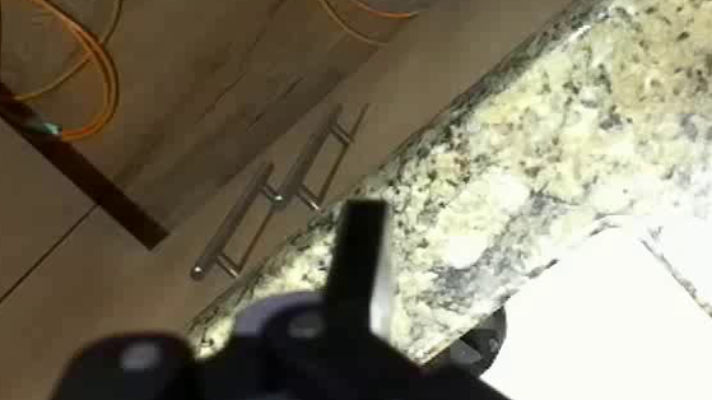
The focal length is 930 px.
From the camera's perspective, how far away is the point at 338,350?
11.3 centimetres

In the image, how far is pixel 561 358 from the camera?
67.4 cm

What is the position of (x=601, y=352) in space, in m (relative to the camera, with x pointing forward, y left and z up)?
(0.666, -0.178, -0.110)

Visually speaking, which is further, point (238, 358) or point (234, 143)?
point (234, 143)

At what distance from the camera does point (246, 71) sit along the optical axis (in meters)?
1.364

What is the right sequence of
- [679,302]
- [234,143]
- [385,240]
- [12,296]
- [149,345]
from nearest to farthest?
[149,345] → [385,240] → [679,302] → [12,296] → [234,143]

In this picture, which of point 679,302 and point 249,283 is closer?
point 679,302

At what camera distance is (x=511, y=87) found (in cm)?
43.1

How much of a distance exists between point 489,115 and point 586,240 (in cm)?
8.2

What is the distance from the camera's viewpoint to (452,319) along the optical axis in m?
0.493

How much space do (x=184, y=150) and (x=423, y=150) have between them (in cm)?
102.7

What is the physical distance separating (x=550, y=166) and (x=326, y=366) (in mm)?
351

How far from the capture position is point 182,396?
0.110 metres

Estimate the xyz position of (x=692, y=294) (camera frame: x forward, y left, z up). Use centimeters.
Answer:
(46.2, -17.1, -4.9)

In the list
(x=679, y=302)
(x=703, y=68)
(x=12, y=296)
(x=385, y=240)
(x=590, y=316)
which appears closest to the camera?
(x=385, y=240)

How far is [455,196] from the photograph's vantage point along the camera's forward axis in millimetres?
462

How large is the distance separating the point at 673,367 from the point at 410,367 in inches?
23.81

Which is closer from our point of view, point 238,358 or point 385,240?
point 238,358

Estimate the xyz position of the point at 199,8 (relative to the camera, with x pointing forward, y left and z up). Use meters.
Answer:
(1.332, 0.216, 0.269)

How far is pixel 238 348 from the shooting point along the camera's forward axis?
12.2 cm

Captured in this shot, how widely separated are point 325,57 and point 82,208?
0.400 metres

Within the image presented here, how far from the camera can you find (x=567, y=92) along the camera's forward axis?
1.402 feet

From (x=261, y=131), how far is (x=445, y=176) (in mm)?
968
